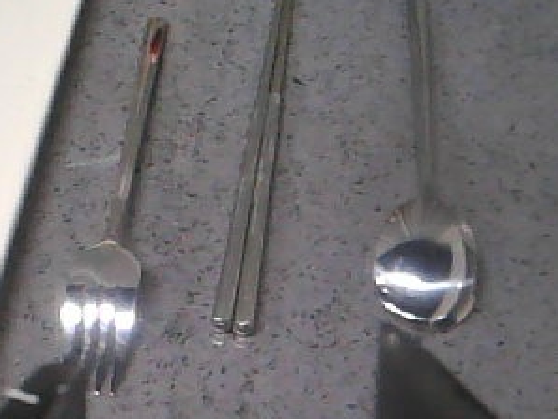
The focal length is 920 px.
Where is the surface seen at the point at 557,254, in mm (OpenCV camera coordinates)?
(99, 16, 341)

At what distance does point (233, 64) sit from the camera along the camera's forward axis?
39.3 centimetres

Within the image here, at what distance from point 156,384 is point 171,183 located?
85mm

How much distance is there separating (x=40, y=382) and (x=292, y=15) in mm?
332

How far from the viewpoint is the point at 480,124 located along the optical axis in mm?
380

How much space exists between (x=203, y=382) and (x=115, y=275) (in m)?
0.051

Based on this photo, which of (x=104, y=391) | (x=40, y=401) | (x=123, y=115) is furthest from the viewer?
(x=123, y=115)

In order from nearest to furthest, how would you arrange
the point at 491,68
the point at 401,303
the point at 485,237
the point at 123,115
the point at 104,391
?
the point at 104,391 → the point at 401,303 → the point at 485,237 → the point at 123,115 → the point at 491,68

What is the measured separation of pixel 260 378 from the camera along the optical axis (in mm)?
299

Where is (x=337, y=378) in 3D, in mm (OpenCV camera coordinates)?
(18, 54, 301)

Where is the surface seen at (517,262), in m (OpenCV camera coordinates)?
(0.084, 0.018, 0.337)

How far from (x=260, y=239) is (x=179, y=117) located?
70mm

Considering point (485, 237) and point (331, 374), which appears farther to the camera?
point (485, 237)

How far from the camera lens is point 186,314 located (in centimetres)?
31.2

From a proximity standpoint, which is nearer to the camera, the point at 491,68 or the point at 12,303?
the point at 12,303

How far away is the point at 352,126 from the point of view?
0.374 meters

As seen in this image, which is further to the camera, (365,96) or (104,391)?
(365,96)

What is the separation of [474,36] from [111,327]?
214 millimetres

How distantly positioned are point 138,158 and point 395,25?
13.9 cm

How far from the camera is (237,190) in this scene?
0.348m

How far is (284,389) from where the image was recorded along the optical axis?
0.297m

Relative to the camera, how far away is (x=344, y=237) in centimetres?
33.8

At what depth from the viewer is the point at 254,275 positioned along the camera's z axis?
322mm
